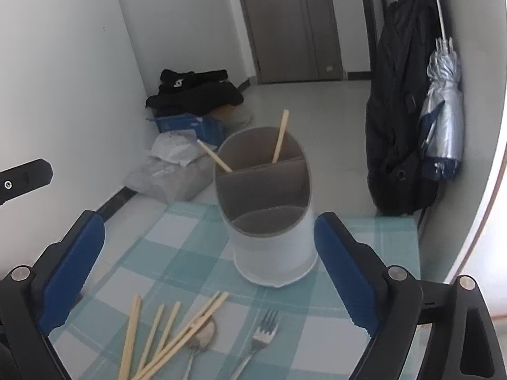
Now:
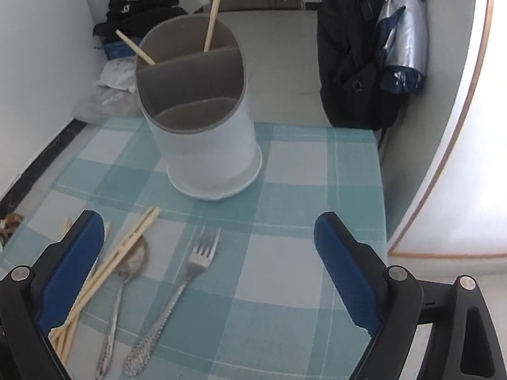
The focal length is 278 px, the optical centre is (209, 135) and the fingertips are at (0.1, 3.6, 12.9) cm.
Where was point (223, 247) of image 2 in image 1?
[283, 327]
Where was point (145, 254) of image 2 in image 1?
[214, 332]
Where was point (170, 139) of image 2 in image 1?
[243, 239]
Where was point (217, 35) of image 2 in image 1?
[285, 146]
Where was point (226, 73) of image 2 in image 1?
[294, 183]
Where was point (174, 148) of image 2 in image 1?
[245, 245]
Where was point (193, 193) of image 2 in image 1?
[259, 281]
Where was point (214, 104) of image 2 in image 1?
[284, 211]
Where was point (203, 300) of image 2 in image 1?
[264, 370]
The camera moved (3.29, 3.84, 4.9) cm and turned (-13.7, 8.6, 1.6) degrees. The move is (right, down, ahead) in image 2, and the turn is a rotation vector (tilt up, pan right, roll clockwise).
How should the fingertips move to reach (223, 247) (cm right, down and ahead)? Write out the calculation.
In image 1: (283, 327)
Lens distortion: too large to triangulate
Estimated depth ≈ 25.7 cm
Right of the camera ≈ 1.4 cm
Down from the camera ≈ 11.0 cm
From the fingertips = (right, down, depth) − fingertips = (1.4, 11.0, 25.7) − (0.1, 3.6, 12.9) = (1.3, 7.4, 12.8) cm
Between the fingers? no
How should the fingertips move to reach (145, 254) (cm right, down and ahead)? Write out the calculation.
In image 1: (214, 332)
Lens distortion: too large to triangulate
Estimated depth ≈ 26.2 cm
Right of the camera ≈ -6.6 cm
Down from the camera ≈ 12.3 cm
From the fingertips = (right, down, depth) − fingertips = (-6.6, 12.3, 26.2) − (0.1, 3.6, 12.9) = (-6.7, 8.7, 13.3) cm
Between the fingers? no
